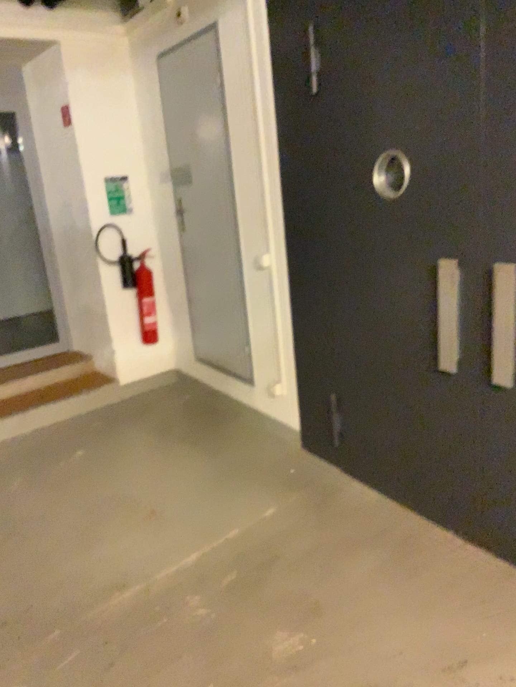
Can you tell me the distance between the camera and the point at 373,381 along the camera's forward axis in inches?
109

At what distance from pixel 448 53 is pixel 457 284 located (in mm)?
828

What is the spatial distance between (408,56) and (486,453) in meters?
1.57

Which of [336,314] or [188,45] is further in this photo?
[188,45]

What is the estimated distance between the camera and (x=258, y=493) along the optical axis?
120 inches

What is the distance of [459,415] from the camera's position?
2377 mm

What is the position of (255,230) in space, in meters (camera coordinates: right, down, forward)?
(-0.01, -0.61, 3.34)

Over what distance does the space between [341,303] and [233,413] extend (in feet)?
4.79

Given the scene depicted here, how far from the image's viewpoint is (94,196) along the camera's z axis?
14.0 feet

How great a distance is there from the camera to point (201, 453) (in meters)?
3.56

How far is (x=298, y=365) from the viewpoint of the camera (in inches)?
130

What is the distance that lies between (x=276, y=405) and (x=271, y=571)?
53.7 inches

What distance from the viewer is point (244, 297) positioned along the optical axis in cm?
360

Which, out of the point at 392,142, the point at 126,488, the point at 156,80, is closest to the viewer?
the point at 392,142

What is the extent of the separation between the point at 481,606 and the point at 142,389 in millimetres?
3033

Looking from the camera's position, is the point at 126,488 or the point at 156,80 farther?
the point at 156,80

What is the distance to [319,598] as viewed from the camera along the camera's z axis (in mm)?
2236

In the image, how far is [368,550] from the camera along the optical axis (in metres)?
2.50

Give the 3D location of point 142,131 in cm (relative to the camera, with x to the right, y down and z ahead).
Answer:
(-86, -154, 436)

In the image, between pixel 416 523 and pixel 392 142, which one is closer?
pixel 392 142

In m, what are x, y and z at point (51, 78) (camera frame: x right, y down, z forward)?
(-1.49, -1.87, 4.20)

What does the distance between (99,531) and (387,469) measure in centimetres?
144

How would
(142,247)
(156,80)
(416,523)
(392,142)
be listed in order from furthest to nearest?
(142,247), (156,80), (416,523), (392,142)
